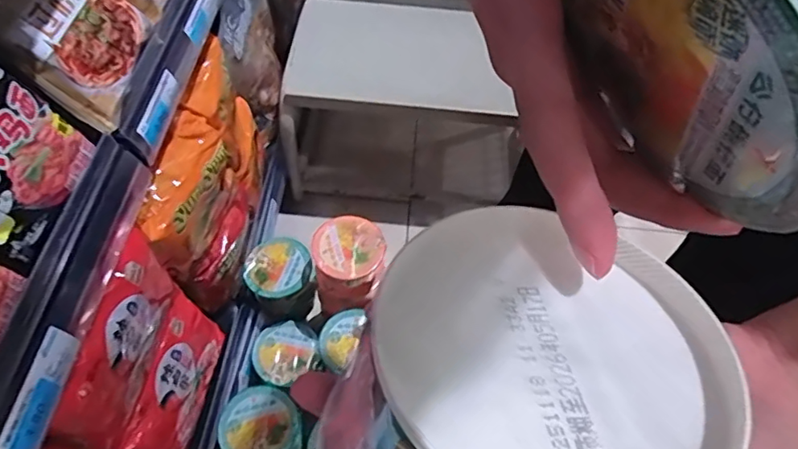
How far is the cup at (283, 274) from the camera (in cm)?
85.6
